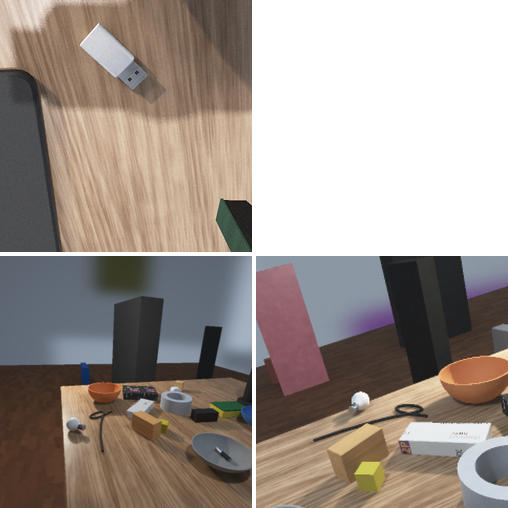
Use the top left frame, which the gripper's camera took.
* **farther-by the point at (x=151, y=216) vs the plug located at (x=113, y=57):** 6.1 centimeters
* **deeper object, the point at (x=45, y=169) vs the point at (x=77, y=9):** the point at (x=45, y=169)
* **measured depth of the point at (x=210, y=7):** 16.9 centimeters
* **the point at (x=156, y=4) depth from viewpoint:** 16.6 centimeters
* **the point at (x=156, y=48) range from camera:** 17.7 centimeters
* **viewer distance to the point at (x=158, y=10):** 16.8 centimeters
